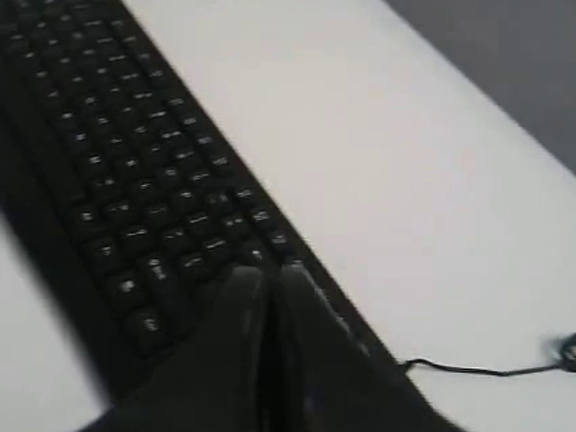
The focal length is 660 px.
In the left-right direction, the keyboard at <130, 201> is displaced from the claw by 2.8 inches to the left.
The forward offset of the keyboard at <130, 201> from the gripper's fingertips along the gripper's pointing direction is 9.6 inches.
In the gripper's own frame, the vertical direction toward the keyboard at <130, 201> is down.
